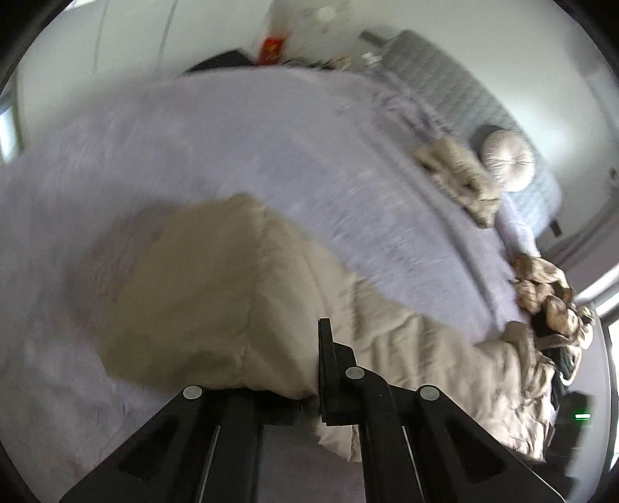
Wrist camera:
Of the spot at pixel (347, 423) and the spot at pixel (428, 127), the camera is farther from the spot at pixel (428, 127).
From the viewpoint, the spot at pixel (489, 337) is farther than the spot at pixel (272, 389) by approximately 246 mm.
Looking at the spot at pixel (255, 122) and the spot at pixel (192, 247), what sits nearer the lens is the spot at pixel (192, 247).
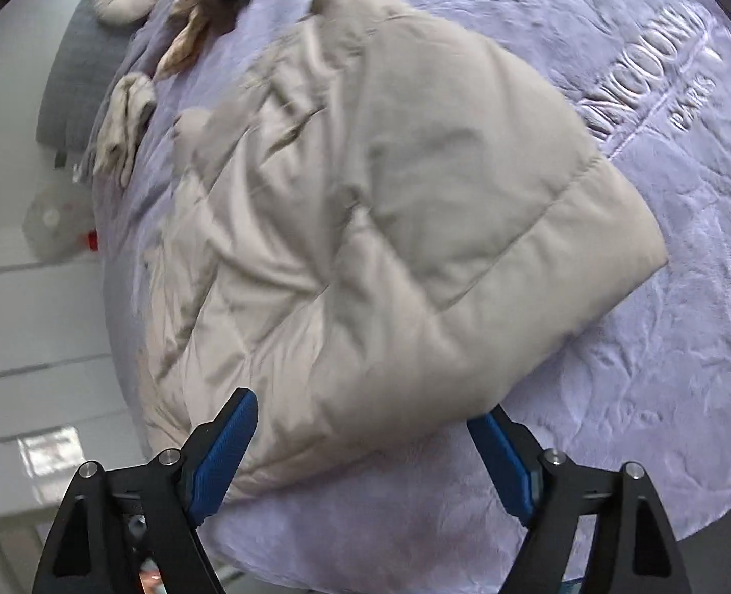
Of the spot at pixel (243, 537) and the spot at pixel (282, 505), the camera is farther from the spot at pixel (243, 537).
From the viewpoint, the spot at pixel (366, 538) is farther than the spot at pixel (184, 479) by approximately 126 mm.
Looking at the spot at pixel (588, 390) and the spot at pixel (157, 467), what sits nearer the lens is the spot at pixel (157, 467).
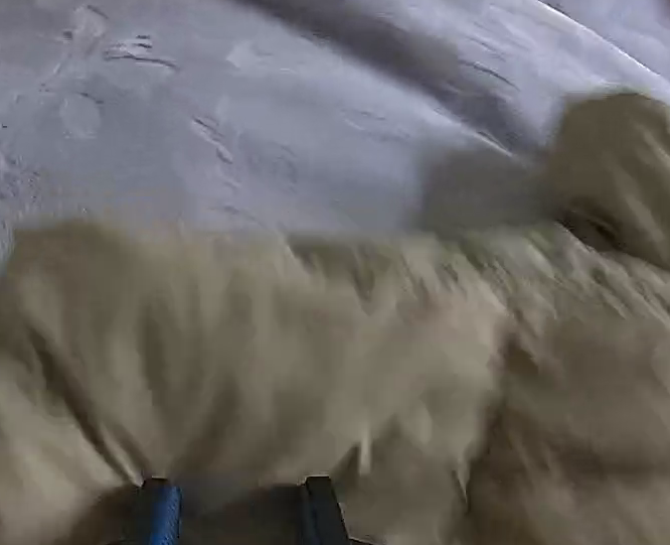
Of the spot at pixel (364, 142) and the spot at pixel (464, 353), the camera is farther from the spot at pixel (364, 142).
From the viewpoint, the spot at pixel (0, 182) is farther than the spot at pixel (174, 479) by approximately 96 mm.
Looking at the spot at pixel (127, 543) and the spot at pixel (111, 465), what sits nearer the lens is the spot at pixel (127, 543).
